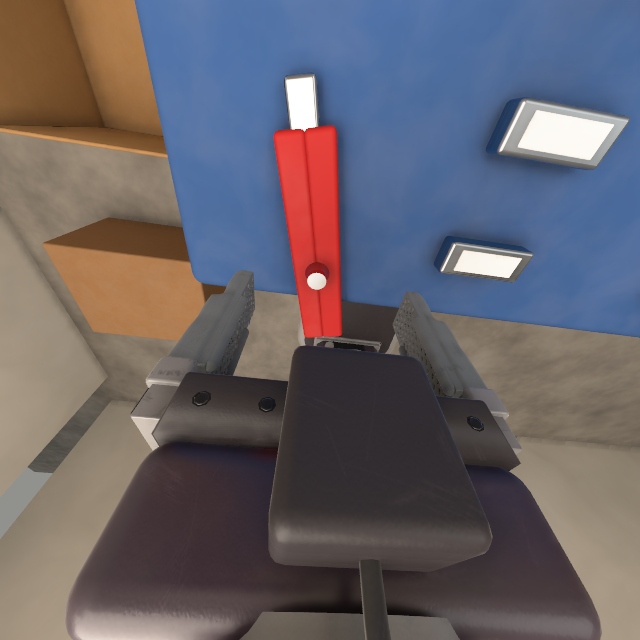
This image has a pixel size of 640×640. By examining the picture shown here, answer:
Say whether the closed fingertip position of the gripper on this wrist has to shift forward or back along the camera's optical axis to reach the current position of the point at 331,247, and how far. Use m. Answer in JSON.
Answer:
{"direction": "forward", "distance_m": 0.042}

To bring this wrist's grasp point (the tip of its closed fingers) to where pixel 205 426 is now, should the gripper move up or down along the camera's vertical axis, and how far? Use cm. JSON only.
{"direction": "down", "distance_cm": 4.0}

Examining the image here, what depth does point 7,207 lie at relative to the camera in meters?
0.910

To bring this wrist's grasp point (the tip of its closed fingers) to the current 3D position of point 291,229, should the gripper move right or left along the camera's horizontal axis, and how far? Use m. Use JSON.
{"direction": "left", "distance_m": 0.028}

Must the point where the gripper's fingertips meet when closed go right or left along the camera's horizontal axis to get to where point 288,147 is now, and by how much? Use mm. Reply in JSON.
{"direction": "left", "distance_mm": 26}

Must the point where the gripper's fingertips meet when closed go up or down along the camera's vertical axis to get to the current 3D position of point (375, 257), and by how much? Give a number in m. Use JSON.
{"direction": "up", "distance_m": 0.043}

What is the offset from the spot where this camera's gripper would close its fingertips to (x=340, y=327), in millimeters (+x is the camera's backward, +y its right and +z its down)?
(-95, 16, 21)

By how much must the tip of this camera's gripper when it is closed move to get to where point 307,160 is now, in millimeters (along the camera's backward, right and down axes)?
(-6, -14, -95)

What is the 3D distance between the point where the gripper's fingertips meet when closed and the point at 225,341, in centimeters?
7.6

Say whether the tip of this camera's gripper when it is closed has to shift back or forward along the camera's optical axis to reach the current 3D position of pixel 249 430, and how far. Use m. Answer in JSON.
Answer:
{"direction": "back", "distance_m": 0.097}

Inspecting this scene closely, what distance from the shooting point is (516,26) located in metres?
0.133

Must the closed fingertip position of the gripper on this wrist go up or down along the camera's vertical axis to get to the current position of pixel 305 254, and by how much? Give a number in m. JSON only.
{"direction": "up", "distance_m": 0.042}

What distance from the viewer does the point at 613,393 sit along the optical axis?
1533 mm

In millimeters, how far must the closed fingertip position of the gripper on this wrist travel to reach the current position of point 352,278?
81

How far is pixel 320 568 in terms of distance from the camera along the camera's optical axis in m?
0.043

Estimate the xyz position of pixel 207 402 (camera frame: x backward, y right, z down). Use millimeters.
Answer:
(-65, -30, 22)

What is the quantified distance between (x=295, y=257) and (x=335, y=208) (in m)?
0.051

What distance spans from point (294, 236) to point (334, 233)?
1.27 inches

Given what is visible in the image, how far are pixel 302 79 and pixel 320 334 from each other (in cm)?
19.6

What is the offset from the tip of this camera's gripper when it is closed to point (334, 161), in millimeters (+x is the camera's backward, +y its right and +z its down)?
(-5, 5, -94)
